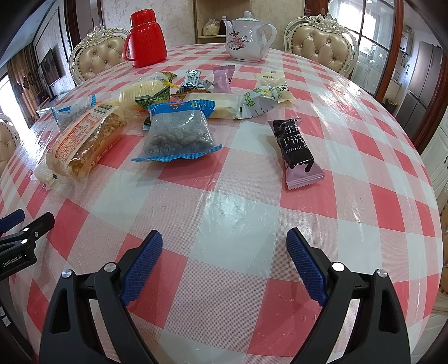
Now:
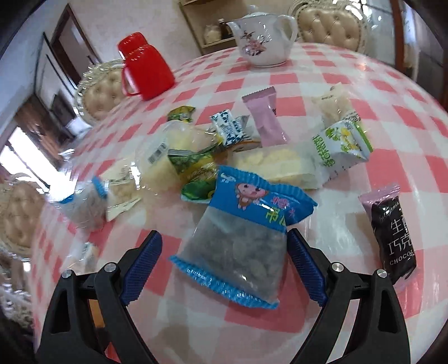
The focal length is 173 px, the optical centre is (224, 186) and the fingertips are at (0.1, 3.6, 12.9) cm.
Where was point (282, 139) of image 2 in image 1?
[226, 92]
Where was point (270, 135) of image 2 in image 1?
[219, 88]
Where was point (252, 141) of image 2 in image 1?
[205, 90]
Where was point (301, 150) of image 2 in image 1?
[233, 97]
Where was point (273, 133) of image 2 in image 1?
[222, 88]
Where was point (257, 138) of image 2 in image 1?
[210, 89]
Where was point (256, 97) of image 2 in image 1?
[219, 69]
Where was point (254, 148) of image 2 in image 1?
[204, 92]
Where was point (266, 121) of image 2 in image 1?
[220, 81]
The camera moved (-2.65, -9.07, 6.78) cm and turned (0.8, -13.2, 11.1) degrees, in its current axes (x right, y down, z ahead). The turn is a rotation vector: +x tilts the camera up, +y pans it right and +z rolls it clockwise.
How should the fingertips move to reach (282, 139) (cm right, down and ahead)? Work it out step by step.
Match in image 1: (226, 92)
Lens distortion: too large to triangulate
Depth by eye ≈ 15.3 cm
Right of the camera ≈ 5.5 cm
Down from the camera ≈ -4.4 cm
From the fingertips = (right, down, depth) − fingertips = (5.5, -4.4, 15.3) − (0.1, 3.6, 12.9) = (5.4, -8.0, 2.4) cm
Between the fingers? no
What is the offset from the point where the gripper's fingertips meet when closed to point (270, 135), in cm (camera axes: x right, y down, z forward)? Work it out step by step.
Match in image 1: (219, 88)
Lens distortion: too large to triangulate
Depth by eye ≈ 15.4 cm
Right of the camera ≈ 4.4 cm
Down from the camera ≈ -4.8 cm
From the fingertips = (right, down, depth) − fingertips = (4.4, -4.8, 15.4) − (0.1, 3.6, 12.9) = (4.3, -8.4, 2.5) cm
Between the fingers? no
